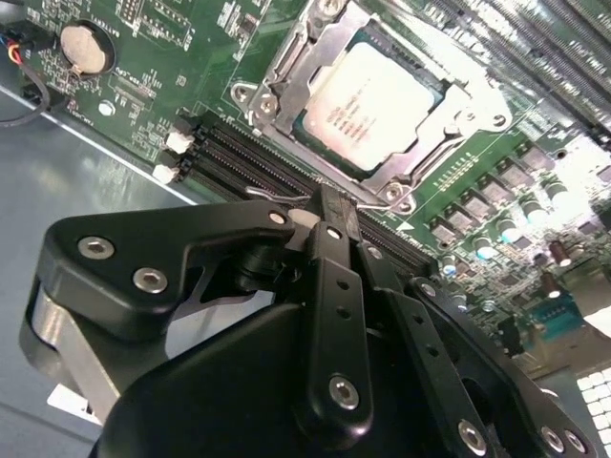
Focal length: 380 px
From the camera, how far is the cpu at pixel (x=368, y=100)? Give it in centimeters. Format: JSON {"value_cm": 15.4}
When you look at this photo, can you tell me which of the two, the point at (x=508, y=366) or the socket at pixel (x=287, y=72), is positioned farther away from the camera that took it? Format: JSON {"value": "socket at pixel (x=287, y=72)"}
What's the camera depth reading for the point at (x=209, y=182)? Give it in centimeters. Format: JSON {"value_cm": 19.8}
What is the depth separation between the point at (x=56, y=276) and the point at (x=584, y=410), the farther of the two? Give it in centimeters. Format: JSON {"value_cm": 11.2}
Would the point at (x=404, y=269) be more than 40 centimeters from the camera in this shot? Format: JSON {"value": false}
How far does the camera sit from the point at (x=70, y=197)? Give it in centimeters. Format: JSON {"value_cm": 20.7}
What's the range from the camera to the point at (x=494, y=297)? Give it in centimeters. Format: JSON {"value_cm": 21.7}
